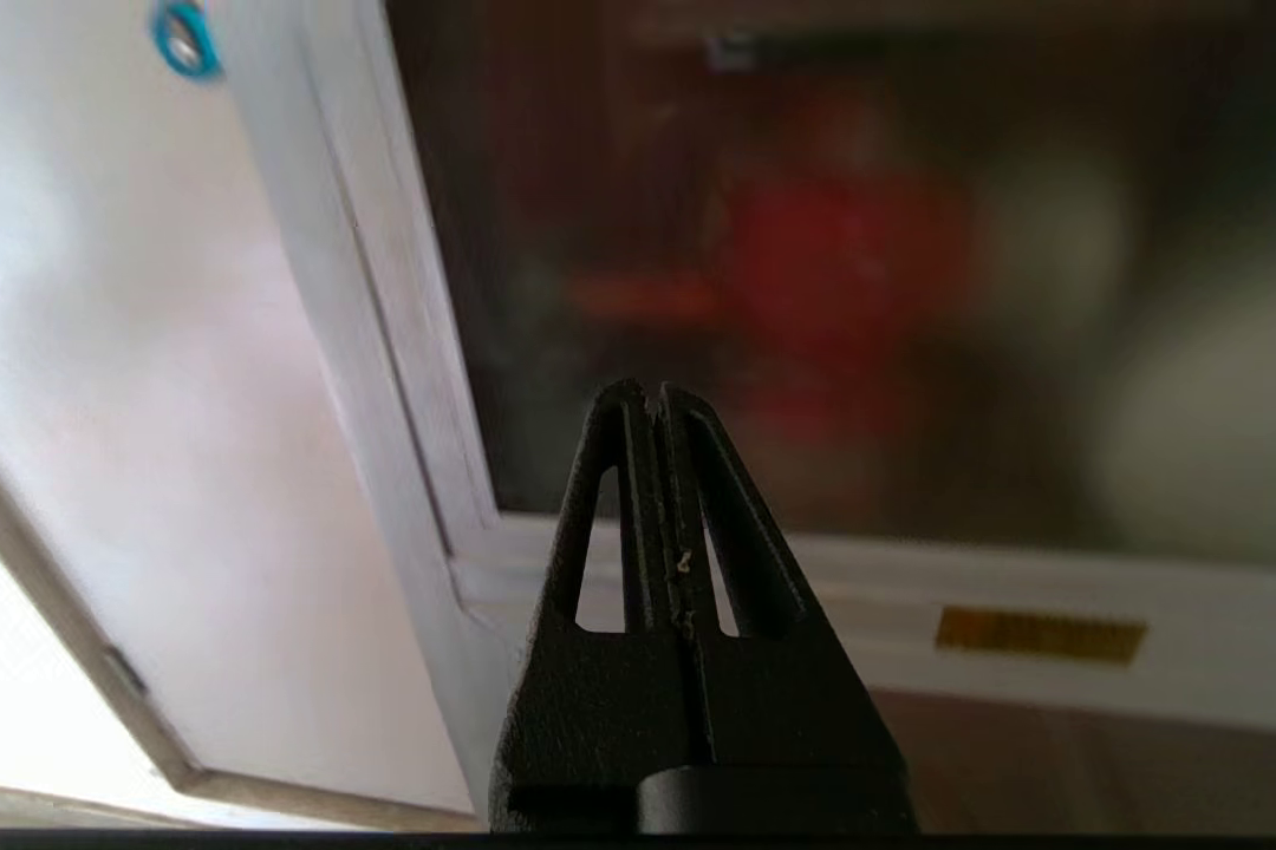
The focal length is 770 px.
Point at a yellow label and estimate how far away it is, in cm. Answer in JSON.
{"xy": [1039, 634], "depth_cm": 36.5}
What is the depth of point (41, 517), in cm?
87.0
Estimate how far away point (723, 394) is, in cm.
33.5
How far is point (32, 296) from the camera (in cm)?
67.3
